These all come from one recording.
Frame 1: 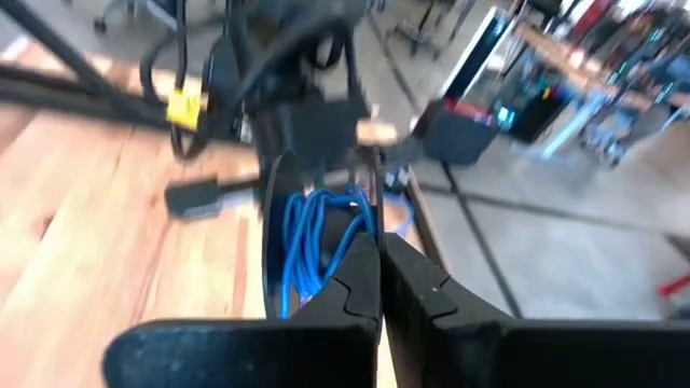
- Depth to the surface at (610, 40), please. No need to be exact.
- The camera is 10 ft from the surface at (610, 40).
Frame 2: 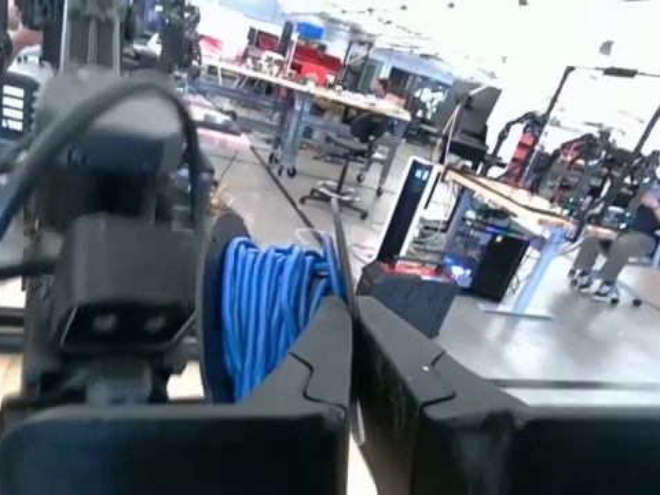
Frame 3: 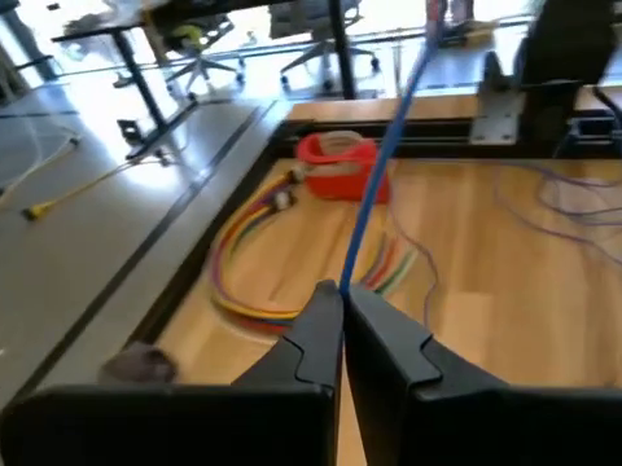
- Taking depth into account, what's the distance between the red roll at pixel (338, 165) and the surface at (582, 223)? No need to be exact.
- Around 1 ft, point to point.
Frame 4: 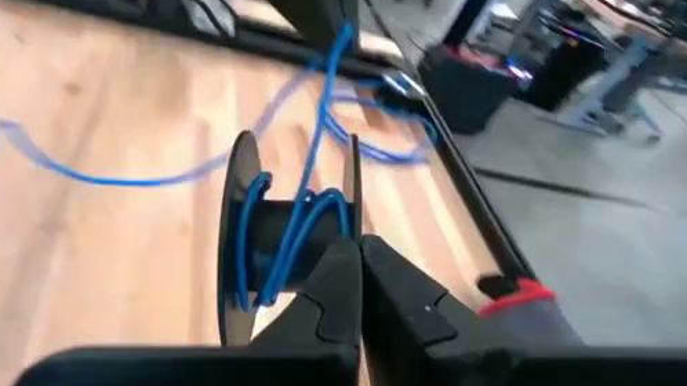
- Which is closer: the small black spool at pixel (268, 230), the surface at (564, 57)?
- Looks like the small black spool at pixel (268, 230).
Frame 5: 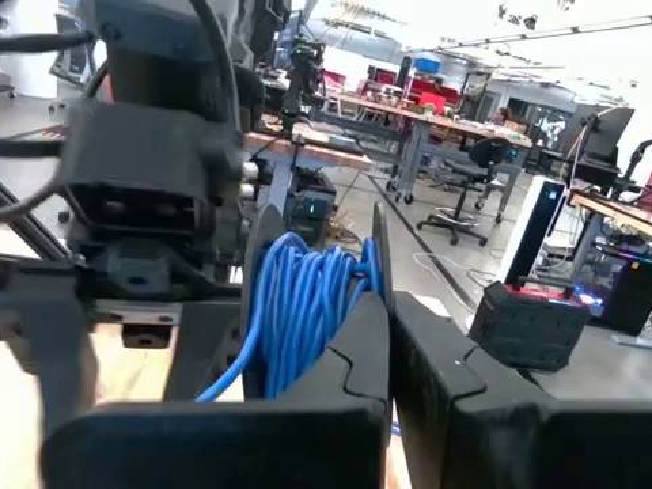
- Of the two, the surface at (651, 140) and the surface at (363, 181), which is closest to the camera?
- Pretty sure it's the surface at (651, 140).
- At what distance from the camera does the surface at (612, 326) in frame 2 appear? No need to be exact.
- That's 12 ft.
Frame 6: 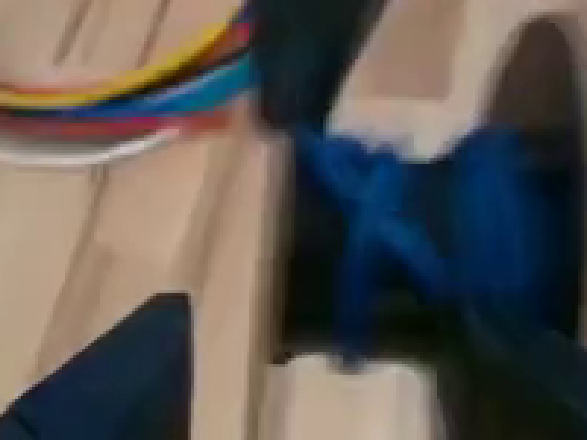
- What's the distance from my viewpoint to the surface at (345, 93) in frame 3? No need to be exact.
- 8 ft from the camera.
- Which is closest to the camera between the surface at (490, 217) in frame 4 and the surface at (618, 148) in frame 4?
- The surface at (490, 217) in frame 4 is closer to the camera.
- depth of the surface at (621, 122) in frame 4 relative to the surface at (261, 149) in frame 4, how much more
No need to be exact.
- Depth difference is 10 ft.
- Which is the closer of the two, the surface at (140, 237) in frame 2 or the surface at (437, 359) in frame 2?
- That would be the surface at (437, 359) in frame 2.
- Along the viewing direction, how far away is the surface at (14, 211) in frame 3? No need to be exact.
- I'd estimate 9 ft.
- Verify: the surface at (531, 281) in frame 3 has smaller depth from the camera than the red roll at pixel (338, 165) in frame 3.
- yes
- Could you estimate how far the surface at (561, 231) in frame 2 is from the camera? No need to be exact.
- 10 ft from the camera.
